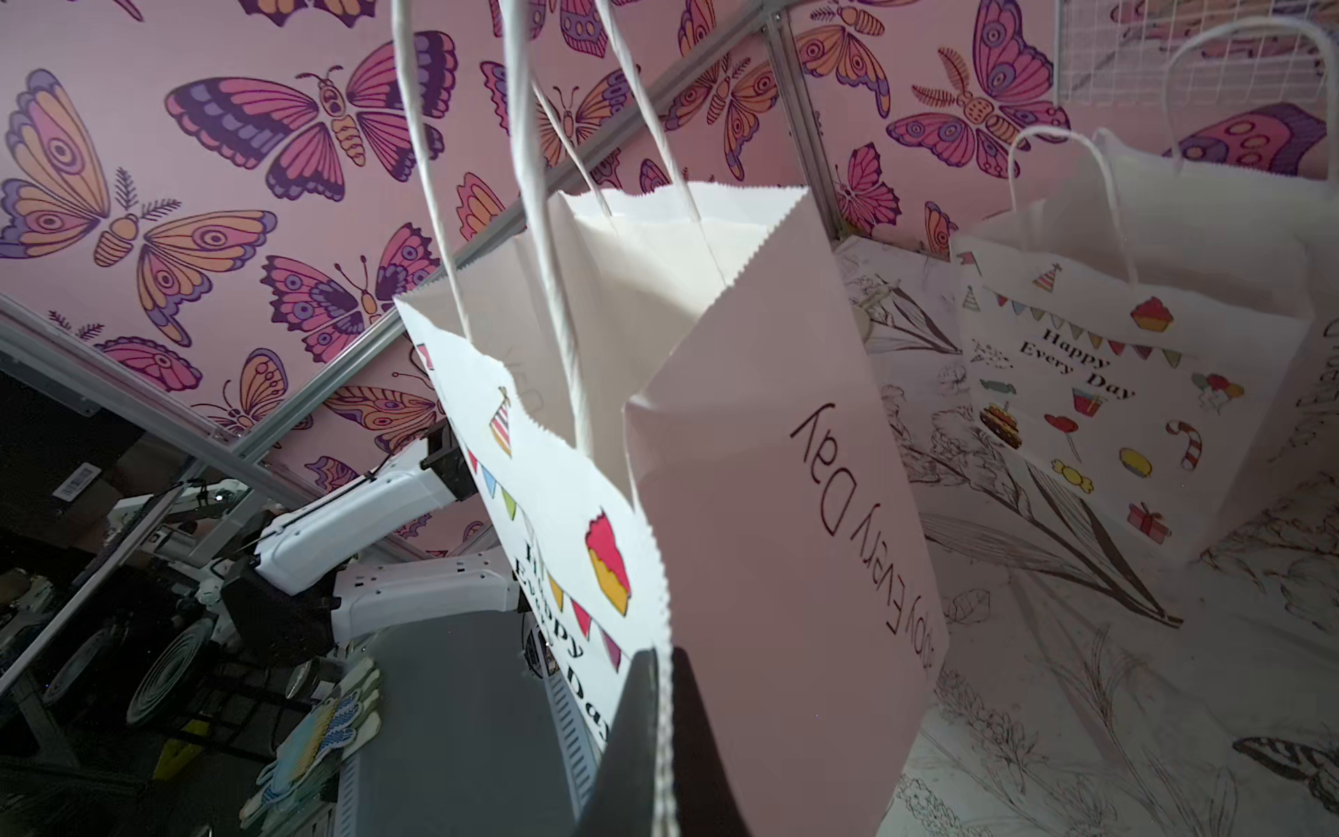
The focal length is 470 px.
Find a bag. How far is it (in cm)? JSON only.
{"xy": [1132, 350], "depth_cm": 33.0}
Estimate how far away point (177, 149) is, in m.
0.542
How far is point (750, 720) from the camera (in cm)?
10.1
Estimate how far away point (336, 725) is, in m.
0.769
